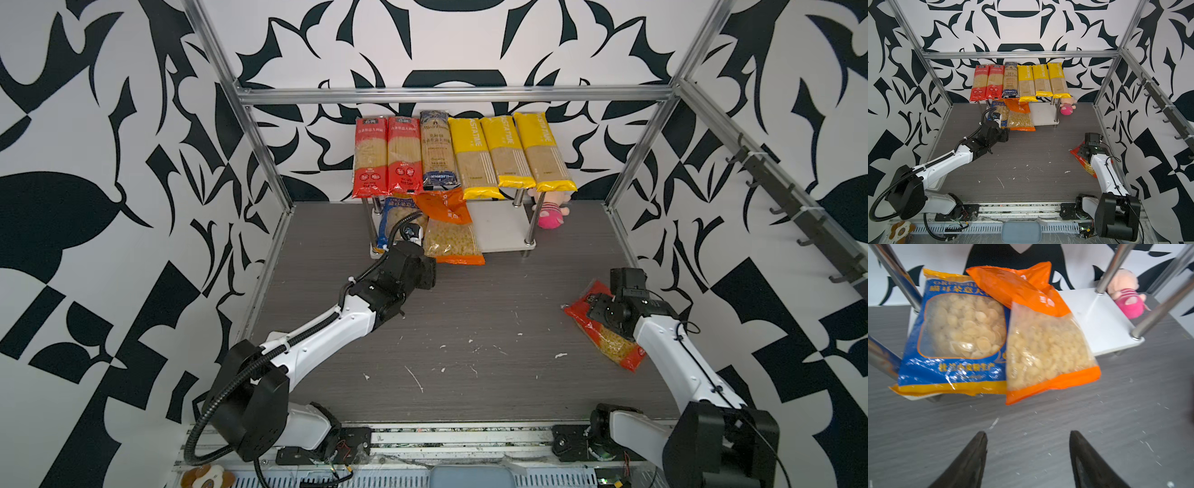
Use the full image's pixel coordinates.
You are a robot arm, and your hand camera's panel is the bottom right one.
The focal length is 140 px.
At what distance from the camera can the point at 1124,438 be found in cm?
28.8

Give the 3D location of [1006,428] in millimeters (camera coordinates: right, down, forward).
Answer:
(-46, 110, 264)

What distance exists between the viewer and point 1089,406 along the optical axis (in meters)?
0.309

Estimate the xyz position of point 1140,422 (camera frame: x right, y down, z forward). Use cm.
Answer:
(23.5, 11.4, 30.9)

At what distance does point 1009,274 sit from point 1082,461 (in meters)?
0.273

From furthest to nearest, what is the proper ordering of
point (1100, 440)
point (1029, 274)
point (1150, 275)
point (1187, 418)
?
point (1150, 275), point (1187, 418), point (1029, 274), point (1100, 440)

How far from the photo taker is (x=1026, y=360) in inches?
7.46

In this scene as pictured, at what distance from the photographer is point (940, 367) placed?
18.6 cm

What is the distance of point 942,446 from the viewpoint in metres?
0.235

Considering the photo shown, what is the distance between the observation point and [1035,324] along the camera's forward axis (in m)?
0.211

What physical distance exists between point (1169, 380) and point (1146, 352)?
85mm

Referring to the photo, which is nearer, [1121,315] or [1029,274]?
[1029,274]

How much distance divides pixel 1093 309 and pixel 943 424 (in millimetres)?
417

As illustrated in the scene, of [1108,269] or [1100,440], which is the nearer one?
[1100,440]

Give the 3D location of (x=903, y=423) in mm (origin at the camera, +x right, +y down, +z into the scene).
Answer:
(-226, 95, 240)

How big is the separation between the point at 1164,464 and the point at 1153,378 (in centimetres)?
18.4

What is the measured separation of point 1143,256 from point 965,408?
70.7cm

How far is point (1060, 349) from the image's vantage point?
0.708 feet

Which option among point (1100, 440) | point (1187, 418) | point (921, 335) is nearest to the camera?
point (921, 335)

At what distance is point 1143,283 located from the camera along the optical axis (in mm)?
573

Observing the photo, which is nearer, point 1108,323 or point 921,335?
point 921,335

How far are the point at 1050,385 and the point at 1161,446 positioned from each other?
27.9 cm

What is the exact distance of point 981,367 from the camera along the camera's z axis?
206mm
